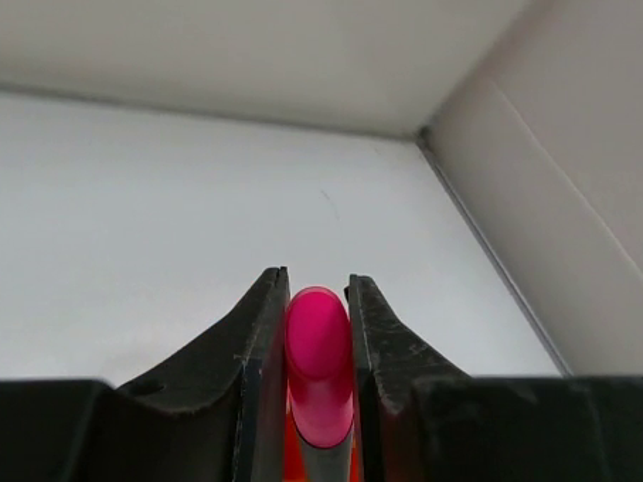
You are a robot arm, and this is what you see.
Question: Camera-to-point (636, 84) range?
Answer: 722 millimetres

Question: Depth reading at point (251, 322)?
Answer: 106 millimetres

Question: depth from camera for point (189, 373)
Answer: 81 millimetres

Question: Point (451, 47) — depth?
Answer: 799 millimetres

Question: How far does the camera sit from point (385, 353)?
Answer: 89 millimetres

